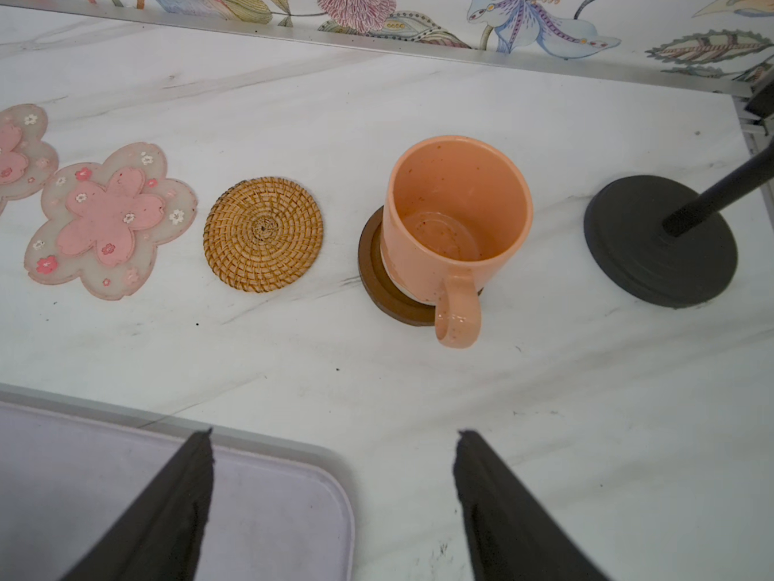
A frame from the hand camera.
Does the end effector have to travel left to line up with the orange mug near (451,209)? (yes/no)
no
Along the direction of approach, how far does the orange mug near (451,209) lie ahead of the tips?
23.2 centimetres
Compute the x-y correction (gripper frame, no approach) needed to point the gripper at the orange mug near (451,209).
right: 9.5 centimetres, down: 3.2 centimetres
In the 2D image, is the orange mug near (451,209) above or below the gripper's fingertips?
above
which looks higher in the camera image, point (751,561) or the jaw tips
the jaw tips
